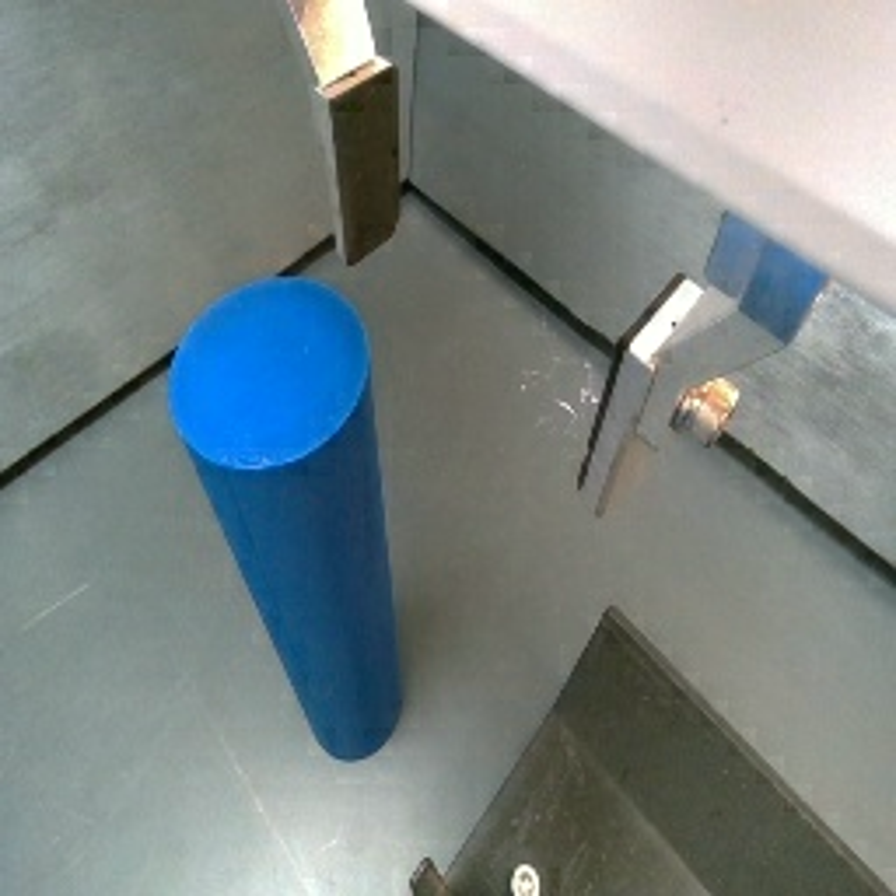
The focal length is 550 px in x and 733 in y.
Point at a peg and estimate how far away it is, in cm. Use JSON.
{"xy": [302, 509], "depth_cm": 11.9}
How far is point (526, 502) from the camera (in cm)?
27.6
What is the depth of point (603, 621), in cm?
20.9
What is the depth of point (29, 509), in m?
0.272
